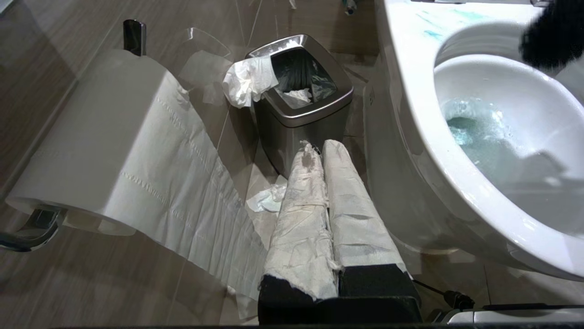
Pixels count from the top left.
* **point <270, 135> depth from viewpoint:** 25.8 inches.
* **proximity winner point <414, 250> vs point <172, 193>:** Point <172, 193>.
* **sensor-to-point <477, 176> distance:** 14.2 inches.
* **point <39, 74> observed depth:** 8.1 inches.
